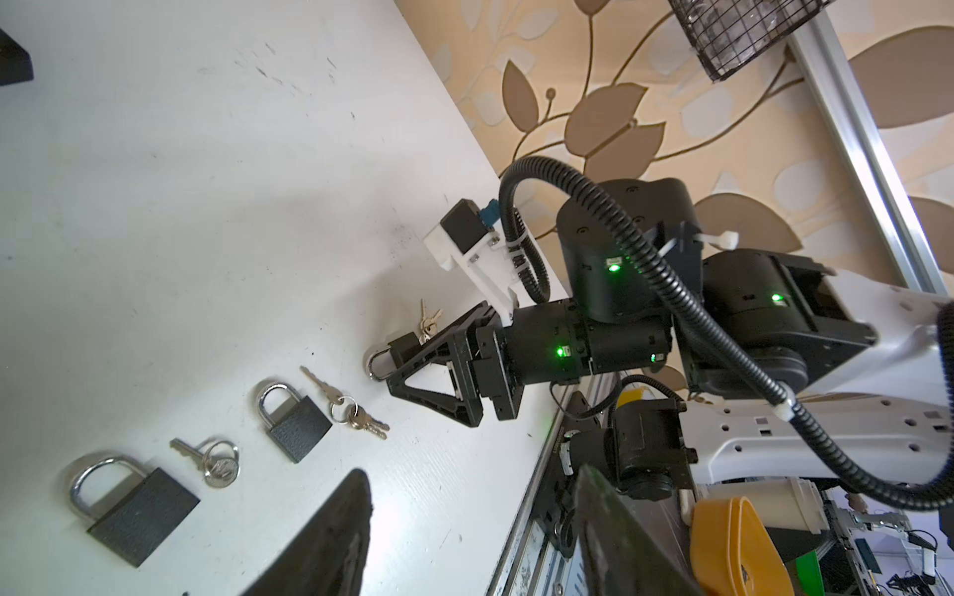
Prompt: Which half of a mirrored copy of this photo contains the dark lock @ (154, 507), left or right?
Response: Right

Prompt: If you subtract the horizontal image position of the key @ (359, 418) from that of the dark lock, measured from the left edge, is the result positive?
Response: No

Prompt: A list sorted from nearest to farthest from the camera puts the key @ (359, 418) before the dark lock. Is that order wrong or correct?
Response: Wrong

